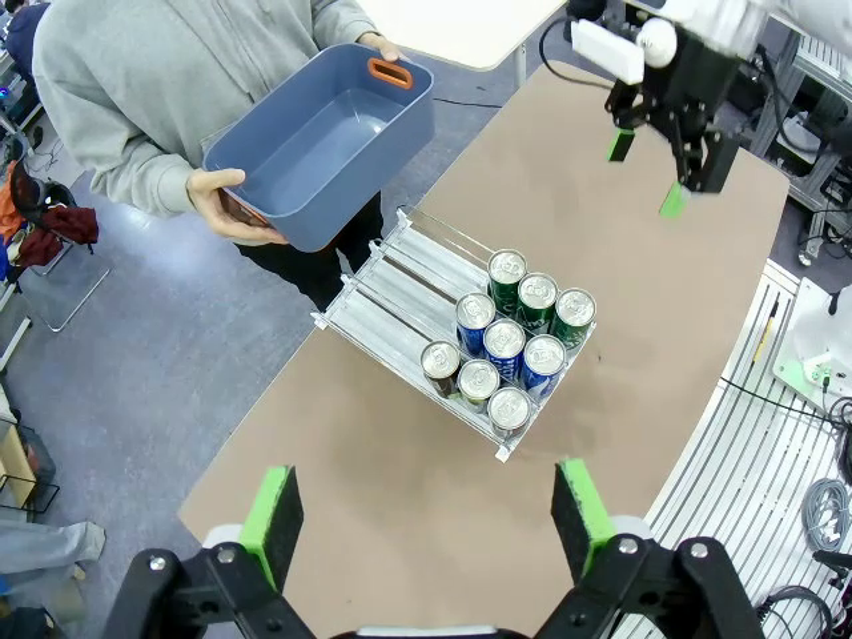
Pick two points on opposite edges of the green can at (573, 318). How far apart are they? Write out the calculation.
Actual size ≈ 4.8 cm
Edges: (556, 310), (590, 326)
Apparent size = √((590 - 556)² + (326 - 310)²) = 38 px
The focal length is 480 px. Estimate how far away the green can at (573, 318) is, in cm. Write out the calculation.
Distance = focal length · actual size / apparent size = 480 · 4.8 / 38 = 60.6 cm
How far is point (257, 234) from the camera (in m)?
0.560
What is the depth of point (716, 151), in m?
0.325
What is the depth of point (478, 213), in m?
0.818
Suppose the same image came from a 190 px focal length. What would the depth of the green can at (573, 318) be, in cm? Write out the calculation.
Distance = focal length · actual size / apparent size = 190 · 4.8 / 38 = 24.0 cm
